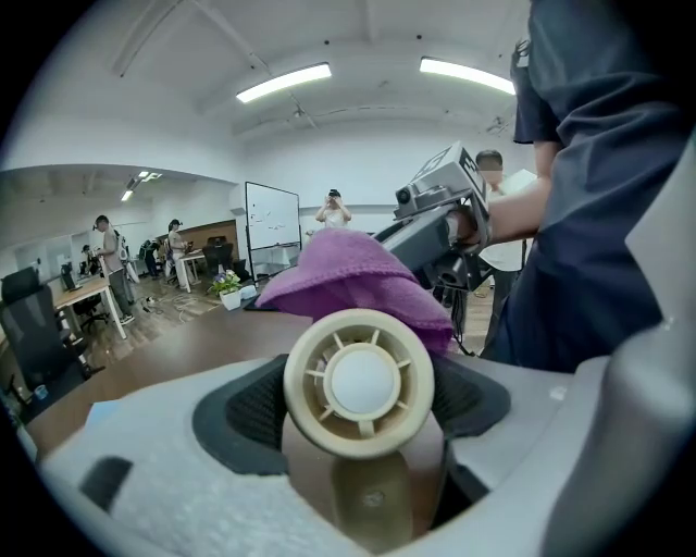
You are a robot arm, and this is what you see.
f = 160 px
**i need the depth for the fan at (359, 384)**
6 cm.

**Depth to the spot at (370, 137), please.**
241 cm.

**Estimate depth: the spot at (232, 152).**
237 cm.

